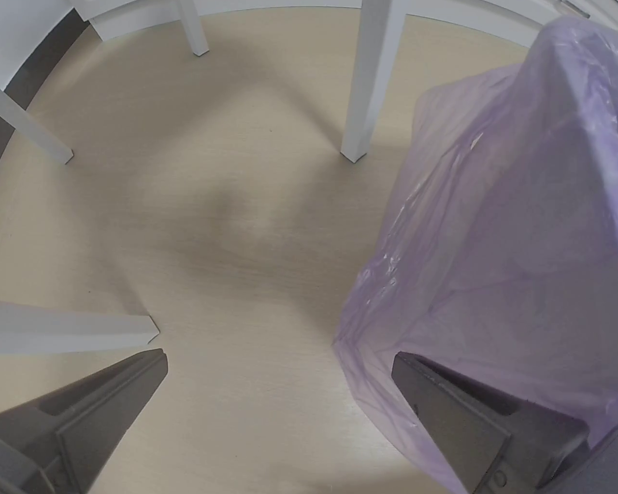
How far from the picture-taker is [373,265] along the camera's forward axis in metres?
0.275

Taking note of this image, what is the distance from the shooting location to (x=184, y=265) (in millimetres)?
272

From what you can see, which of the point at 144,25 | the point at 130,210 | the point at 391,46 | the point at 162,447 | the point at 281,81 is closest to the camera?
the point at 391,46

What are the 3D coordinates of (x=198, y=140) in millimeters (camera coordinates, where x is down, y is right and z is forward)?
(-153, -157, 318)

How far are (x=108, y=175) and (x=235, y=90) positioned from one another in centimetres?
24.4

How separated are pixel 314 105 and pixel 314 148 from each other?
0.080 metres

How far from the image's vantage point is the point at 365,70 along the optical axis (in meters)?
0.182

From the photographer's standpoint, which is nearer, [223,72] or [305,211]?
[305,211]

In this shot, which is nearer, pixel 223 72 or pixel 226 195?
pixel 226 195

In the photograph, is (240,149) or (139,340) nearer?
(139,340)

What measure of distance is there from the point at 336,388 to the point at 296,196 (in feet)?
0.715

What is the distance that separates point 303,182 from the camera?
301 millimetres

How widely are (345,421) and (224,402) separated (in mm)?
129

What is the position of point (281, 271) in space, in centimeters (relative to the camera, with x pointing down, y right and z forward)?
(2.7, -2.9, 27.3)

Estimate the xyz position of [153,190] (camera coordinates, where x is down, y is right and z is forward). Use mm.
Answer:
(-76, -212, 297)

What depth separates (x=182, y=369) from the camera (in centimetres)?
24.1

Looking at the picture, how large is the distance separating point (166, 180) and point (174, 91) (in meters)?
0.189

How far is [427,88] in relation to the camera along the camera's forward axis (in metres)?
0.349

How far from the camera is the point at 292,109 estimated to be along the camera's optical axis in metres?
0.332

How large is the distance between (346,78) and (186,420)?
0.520m

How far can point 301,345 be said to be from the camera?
9.95 inches

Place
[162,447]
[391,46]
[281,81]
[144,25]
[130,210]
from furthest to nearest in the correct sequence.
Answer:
1. [144,25]
2. [281,81]
3. [130,210]
4. [162,447]
5. [391,46]

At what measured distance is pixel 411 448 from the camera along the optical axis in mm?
224
